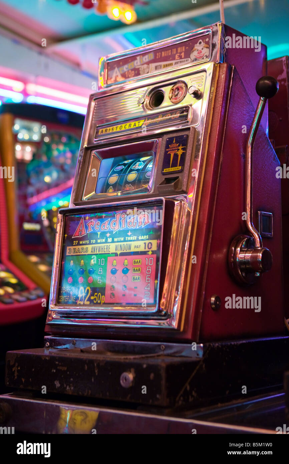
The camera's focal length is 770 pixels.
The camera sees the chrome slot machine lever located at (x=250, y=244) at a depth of 57 in.
